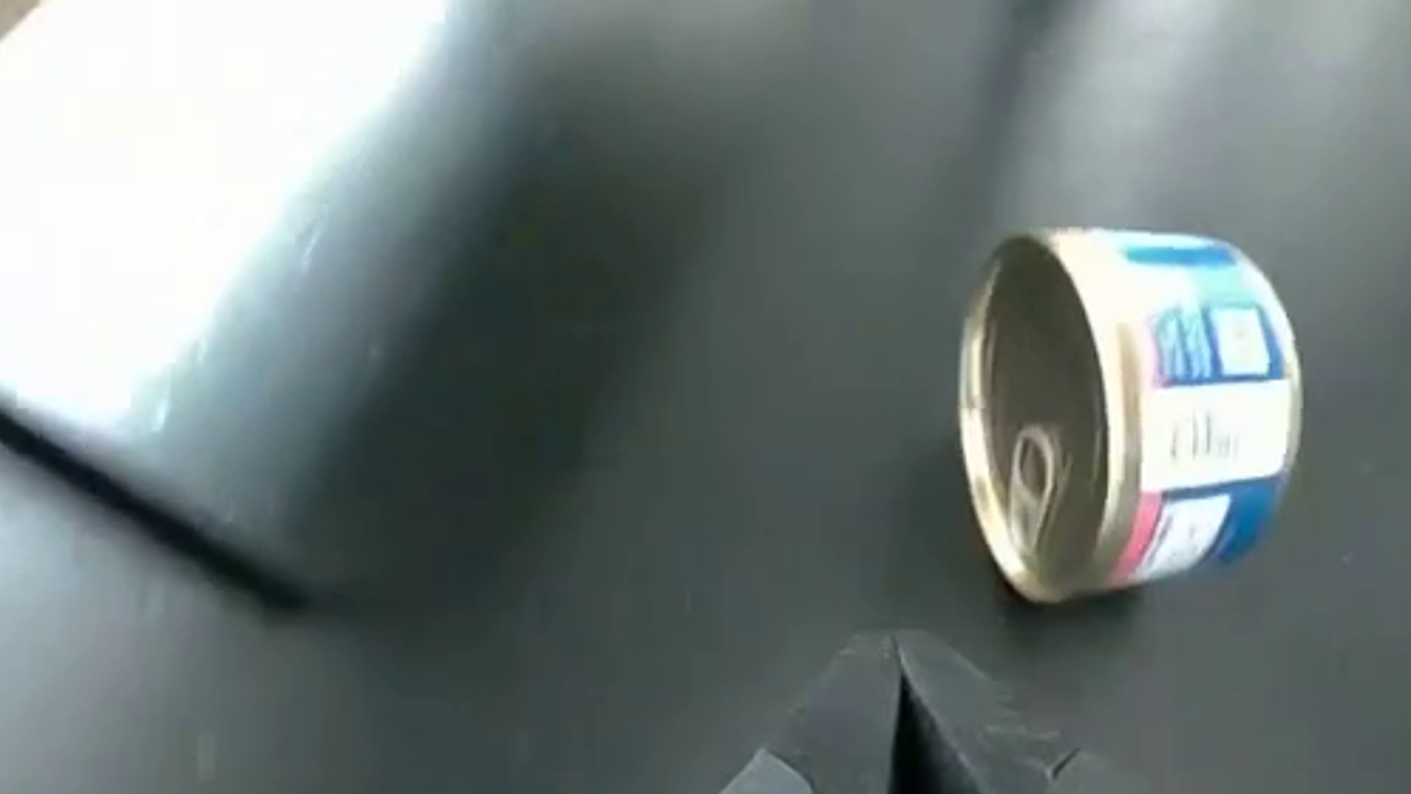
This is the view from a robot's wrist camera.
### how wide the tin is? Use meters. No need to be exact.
0.08

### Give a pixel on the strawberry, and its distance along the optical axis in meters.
Can't see any strawberry

